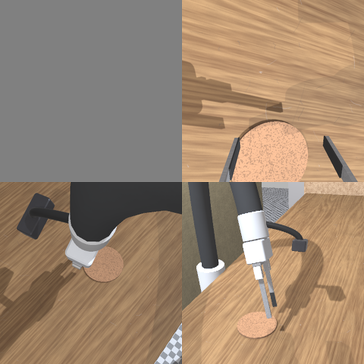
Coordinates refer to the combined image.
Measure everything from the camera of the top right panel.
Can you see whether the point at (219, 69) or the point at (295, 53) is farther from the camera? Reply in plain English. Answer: Probably the point at (295, 53).
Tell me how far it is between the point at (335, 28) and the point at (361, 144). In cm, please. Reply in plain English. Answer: That's roughly 17.0 centimeters.
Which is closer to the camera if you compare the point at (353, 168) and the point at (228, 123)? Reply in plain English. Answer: I'd say the point at (228, 123).
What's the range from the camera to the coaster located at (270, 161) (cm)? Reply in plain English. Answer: The coaster located at (270, 161) sits about 18.3 centimeters away.
